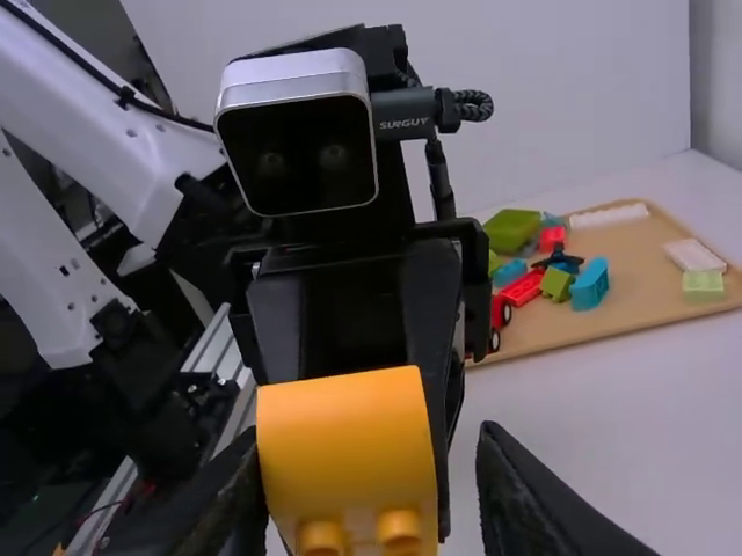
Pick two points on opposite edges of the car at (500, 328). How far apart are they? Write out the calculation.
Physical size ≈ 5.9 cm
Edges: (500, 348), (501, 296)
Size in the image = sqrt((501 - 500)^2 + (348 - 296)^2) = 52 px
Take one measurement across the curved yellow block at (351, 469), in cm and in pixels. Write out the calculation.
Physical size ≈ 3.1 cm
Edges: (263, 482), (433, 459)
Size in the image = sqrt((433 - 263)^2 + (482 - 459)^2) = 172 px
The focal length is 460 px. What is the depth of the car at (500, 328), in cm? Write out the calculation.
Depth = focal length * physical size / size in the image = 460 * 5.9 / 52 = 52.2 cm
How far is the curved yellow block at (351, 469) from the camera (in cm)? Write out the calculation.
Depth = focal length * physical size / size in the image = 460 * 3.1 / 172 = 8.3 cm
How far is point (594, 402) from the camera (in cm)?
39.4
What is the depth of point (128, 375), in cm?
36.3
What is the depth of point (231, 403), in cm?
50.5
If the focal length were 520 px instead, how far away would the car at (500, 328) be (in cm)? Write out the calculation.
Depth = focal length * physical size / size in the image = 520 * 5.9 / 52 = 59.0 cm
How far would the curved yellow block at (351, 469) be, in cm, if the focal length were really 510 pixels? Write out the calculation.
Depth = focal length * physical size / size in the image = 510 * 3.1 / 172 = 9.2 cm
